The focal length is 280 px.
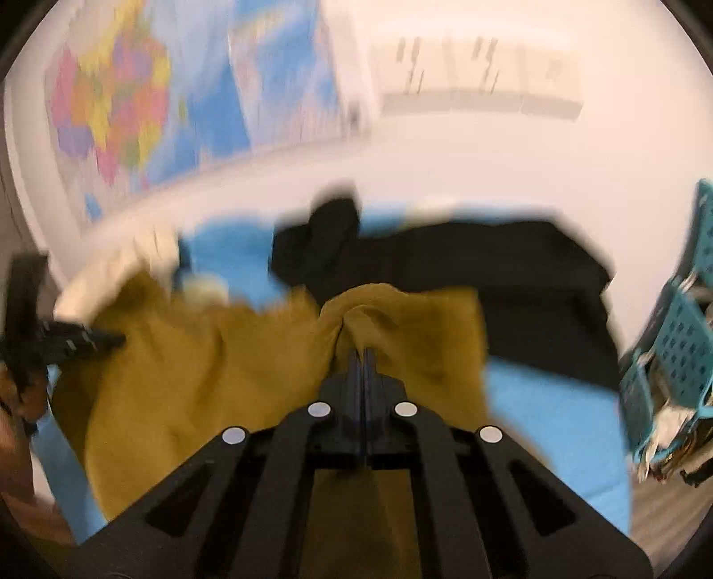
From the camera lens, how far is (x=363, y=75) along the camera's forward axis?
0.775 ft

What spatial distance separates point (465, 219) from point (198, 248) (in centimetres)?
44.5

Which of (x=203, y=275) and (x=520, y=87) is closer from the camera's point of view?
(x=520, y=87)

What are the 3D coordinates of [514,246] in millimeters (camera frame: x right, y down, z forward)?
(175, -50, 272)

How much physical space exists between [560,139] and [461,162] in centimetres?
13.6

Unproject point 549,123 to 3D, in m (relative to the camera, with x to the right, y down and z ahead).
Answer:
(0.222, -0.194, 0.218)

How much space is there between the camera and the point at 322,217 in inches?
13.86

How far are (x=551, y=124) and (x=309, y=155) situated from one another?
306 mm

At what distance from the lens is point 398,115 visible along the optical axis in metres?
0.27

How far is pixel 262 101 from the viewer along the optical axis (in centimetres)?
27.2

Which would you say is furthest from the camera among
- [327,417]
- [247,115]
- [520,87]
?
[247,115]

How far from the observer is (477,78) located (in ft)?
0.69

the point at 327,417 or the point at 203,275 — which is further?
the point at 203,275

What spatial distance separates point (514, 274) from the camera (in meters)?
0.24

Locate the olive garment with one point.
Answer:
[200, 365]

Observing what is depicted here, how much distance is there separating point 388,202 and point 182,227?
37.8cm

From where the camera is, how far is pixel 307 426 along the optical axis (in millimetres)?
68

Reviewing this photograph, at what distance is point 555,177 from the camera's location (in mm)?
260
